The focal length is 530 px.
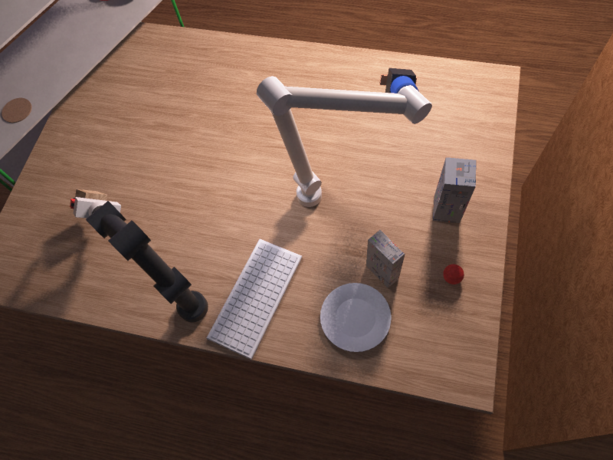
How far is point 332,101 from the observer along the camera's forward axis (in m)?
1.066

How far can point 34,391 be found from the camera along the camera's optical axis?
206.5cm

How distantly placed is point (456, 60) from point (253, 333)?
1059 mm

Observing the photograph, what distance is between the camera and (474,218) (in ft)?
4.766

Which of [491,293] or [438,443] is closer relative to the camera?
[491,293]

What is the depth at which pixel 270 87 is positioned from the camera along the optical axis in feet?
3.452

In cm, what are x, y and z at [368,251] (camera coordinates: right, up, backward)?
(15.3, -5.4, -132.3)

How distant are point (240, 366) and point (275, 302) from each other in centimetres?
76.5

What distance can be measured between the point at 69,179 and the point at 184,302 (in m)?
0.619

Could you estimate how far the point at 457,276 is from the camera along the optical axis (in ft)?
4.393

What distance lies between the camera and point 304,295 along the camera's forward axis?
1398mm

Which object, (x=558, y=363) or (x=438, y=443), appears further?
(x=438, y=443)

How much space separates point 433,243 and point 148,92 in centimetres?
102.1

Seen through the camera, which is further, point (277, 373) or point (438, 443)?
point (277, 373)

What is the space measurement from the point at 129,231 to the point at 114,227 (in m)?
0.056

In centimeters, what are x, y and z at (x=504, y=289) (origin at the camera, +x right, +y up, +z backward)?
(77.9, -23.3, -209.5)

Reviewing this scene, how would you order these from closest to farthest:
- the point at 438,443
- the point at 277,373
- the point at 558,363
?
the point at 558,363 < the point at 438,443 < the point at 277,373

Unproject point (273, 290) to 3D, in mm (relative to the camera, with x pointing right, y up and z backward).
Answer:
(-87, -159, -1395)

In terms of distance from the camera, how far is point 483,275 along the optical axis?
1.384m

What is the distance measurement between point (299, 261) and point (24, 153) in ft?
3.752

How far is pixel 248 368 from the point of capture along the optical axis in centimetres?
204.1

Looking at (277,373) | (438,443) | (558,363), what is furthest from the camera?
(277,373)

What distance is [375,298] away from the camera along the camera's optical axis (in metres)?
1.368
